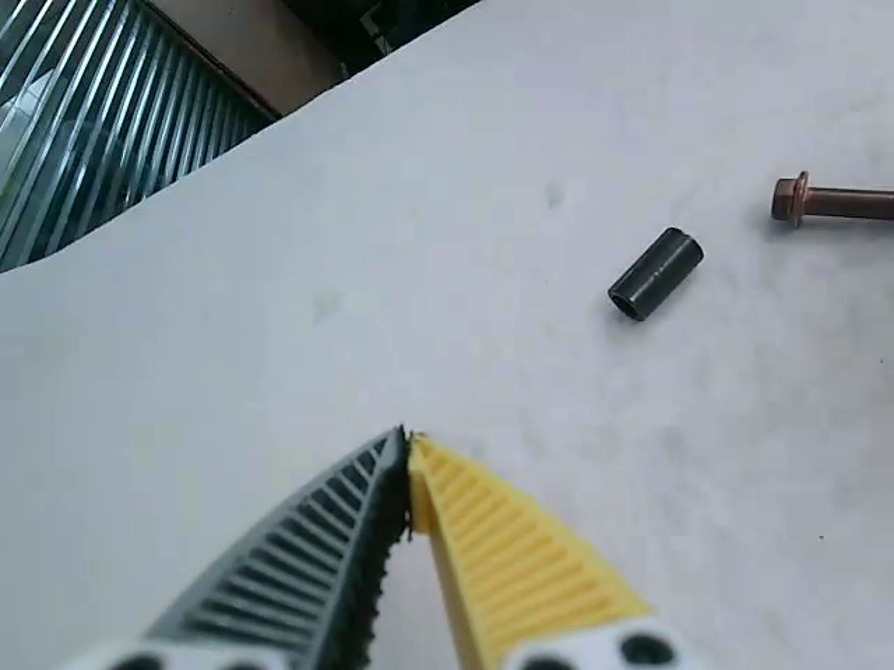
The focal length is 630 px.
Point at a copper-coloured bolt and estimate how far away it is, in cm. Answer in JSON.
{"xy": [816, 203], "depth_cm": 23.9}
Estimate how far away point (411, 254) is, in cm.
36.5
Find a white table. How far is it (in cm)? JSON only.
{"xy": [278, 250], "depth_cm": 44.1}
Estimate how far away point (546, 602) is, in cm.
8.8
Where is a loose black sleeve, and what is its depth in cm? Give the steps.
Pixel: (657, 272)
Edge pixels: (620, 310), (691, 237)
Span in pixels = sqrt((691 - 620)**2 + (310 - 237)**2) = 102 px
Physical span ~ 3.9 cm
Depth = focal length * physical span / span in pixels = 630 * 3.9 / 102 = 24.1 cm
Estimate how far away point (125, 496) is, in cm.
37.1
